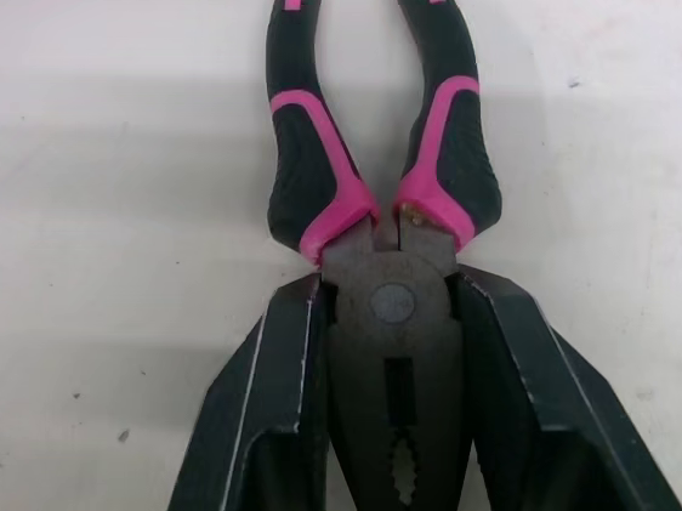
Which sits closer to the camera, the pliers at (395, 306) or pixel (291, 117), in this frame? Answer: Pretty sure it's the pliers at (395, 306).
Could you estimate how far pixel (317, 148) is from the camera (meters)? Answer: About 0.099 m from the camera.
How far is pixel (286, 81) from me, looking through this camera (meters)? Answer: The camera is 0.111 m from pixel (286, 81).
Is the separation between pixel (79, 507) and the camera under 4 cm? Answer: no
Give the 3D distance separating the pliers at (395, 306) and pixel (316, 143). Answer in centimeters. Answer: 3.9 cm
